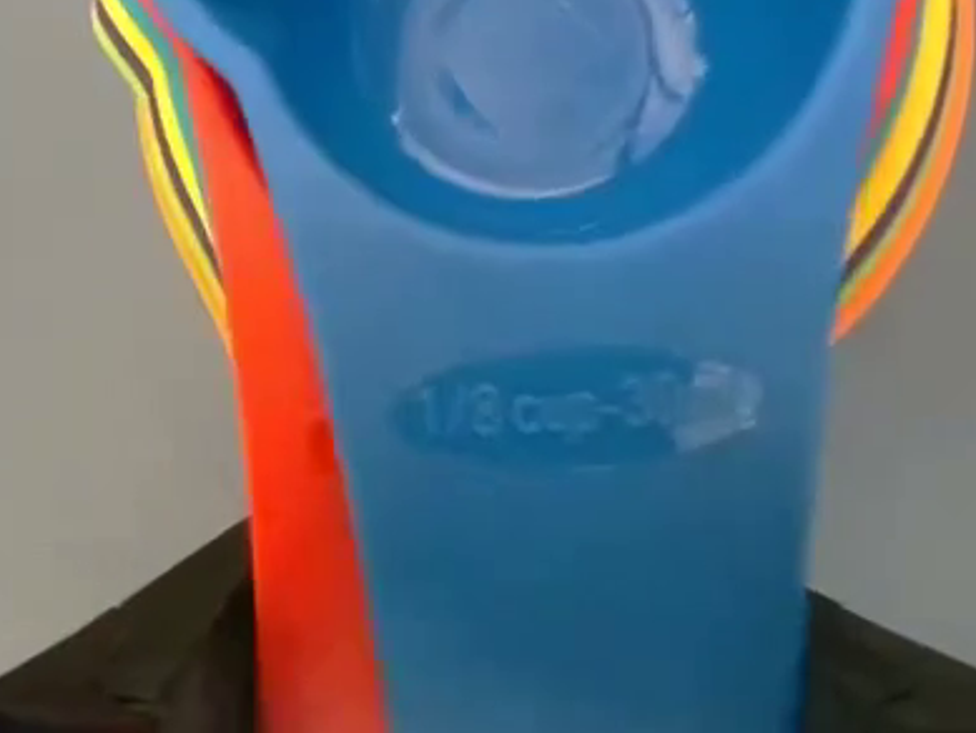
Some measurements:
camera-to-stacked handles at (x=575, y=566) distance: 7.6 centimeters
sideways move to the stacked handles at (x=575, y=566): Right by 0.8 centimeters
